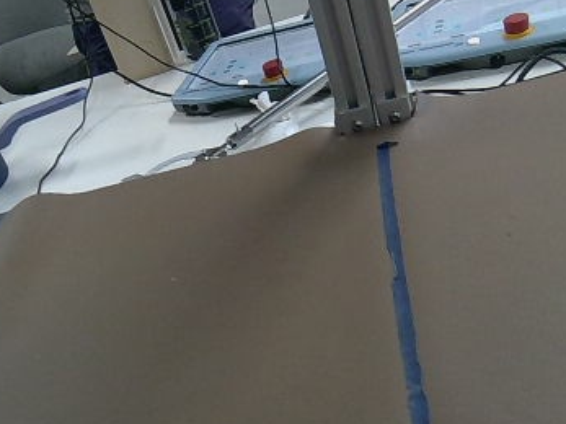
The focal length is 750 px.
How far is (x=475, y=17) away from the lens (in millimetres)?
1022

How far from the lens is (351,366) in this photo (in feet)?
1.478

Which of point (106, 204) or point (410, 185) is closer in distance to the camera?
point (410, 185)

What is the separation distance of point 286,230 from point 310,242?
30 mm

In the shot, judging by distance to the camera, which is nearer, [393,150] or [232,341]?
[232,341]

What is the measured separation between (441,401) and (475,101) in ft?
1.121

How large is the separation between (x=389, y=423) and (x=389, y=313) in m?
0.089

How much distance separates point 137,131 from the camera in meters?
1.122

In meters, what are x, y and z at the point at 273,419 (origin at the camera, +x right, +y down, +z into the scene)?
(-0.006, 0.120, 0.431)

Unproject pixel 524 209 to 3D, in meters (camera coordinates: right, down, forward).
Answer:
(0.163, -0.001, 0.532)

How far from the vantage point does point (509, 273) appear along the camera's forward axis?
18.98 inches

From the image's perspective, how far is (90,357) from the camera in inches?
20.83

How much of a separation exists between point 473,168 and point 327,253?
0.133 meters

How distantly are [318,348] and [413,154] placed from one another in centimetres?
22.5

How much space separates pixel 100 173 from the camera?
40.93 inches

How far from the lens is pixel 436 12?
108.0cm

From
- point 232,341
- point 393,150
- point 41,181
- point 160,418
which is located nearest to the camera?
point 160,418

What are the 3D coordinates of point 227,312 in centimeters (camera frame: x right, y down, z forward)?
(-3.9, 7.1, 52.9)

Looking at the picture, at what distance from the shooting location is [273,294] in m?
0.530

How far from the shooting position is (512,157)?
58.8cm

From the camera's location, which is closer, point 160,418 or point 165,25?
point 160,418

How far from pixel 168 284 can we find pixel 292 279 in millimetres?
104

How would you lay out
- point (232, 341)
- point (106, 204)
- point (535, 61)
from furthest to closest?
point (535, 61) → point (106, 204) → point (232, 341)
